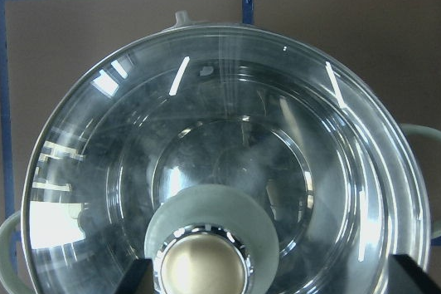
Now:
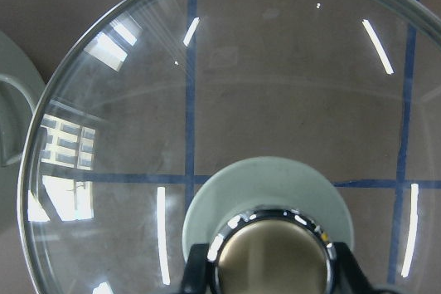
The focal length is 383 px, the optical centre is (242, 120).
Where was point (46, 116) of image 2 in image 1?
moved
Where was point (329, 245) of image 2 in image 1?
moved
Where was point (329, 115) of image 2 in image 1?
out of view
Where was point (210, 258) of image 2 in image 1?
moved
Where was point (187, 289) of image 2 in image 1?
on the gripper
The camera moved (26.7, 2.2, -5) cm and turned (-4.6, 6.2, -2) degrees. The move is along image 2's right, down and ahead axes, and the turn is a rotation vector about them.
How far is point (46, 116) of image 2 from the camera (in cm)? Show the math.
In image 1: it moved, so can't triangulate
Depth by eye ≈ 18.7 cm
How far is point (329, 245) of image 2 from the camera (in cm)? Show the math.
In image 1: it moved, so can't triangulate
Depth by eye ≈ 13.3 cm
